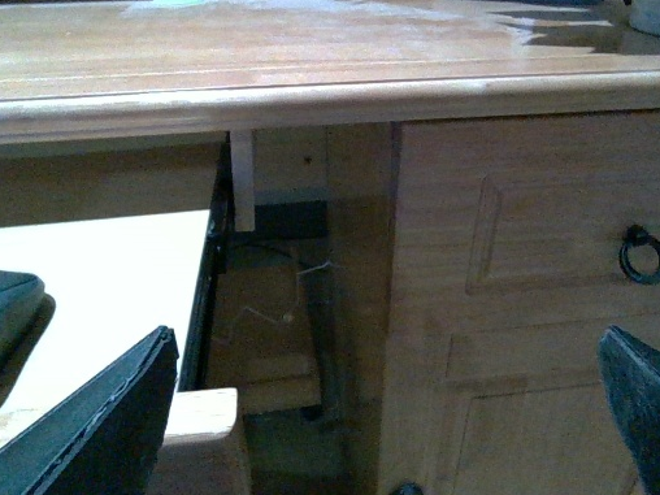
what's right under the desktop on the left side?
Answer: a pull-out tray
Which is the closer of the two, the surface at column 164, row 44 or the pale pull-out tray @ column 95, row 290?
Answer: The pale pull-out tray @ column 95, row 290.
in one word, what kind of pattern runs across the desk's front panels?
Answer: woodgrain
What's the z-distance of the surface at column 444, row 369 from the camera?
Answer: 484 mm.
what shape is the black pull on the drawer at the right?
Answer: a round ring
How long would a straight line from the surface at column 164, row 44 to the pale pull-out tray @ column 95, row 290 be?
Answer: 258 mm.
